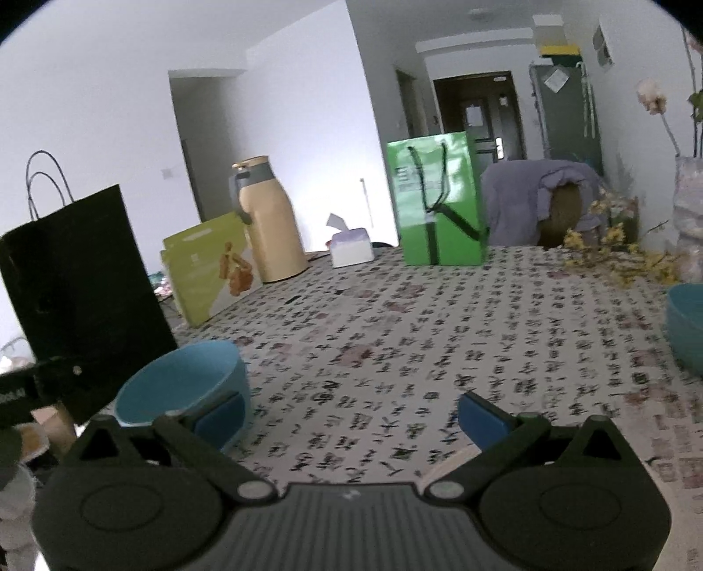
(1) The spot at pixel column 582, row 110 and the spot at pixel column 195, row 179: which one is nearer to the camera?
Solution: The spot at pixel column 582, row 110
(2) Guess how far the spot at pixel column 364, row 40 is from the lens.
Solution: 2.34 m
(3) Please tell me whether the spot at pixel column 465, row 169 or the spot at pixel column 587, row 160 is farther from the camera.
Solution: The spot at pixel column 587, row 160
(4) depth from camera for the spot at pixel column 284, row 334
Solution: 0.54 m
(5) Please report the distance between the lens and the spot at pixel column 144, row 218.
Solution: 2.31 m
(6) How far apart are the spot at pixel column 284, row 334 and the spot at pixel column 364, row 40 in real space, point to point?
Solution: 3.28 m
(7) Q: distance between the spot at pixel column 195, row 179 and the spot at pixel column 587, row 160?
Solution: 4.88 m
